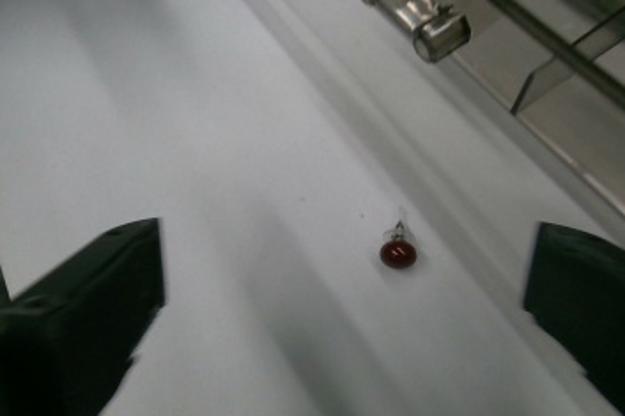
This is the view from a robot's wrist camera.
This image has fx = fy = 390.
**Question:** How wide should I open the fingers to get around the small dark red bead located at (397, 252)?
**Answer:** Approximately 10 millimeters

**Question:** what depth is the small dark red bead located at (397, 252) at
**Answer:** Approximately 119 millimeters

